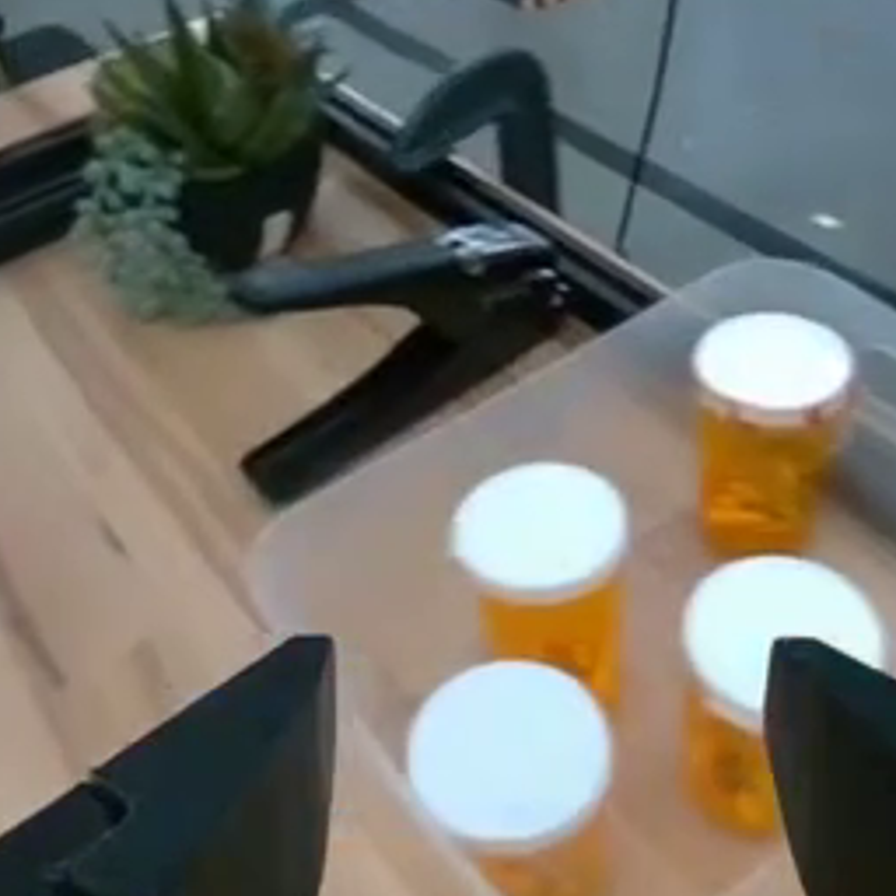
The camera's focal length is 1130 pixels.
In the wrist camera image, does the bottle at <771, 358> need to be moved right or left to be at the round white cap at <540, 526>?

left

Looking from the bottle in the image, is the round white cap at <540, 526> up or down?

down

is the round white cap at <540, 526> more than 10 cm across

no

